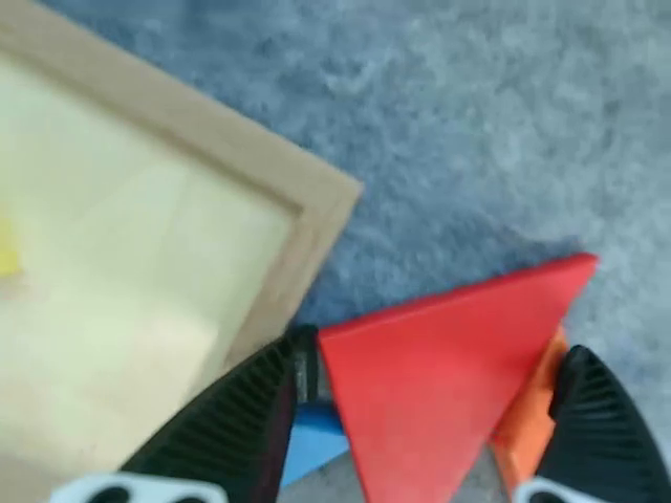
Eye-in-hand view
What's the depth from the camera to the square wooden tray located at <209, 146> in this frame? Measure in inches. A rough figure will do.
4 in
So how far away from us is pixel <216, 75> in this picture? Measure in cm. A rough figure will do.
10 cm
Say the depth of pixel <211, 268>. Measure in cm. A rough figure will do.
11 cm
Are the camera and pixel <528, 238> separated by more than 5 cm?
yes
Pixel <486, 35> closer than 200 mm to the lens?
yes
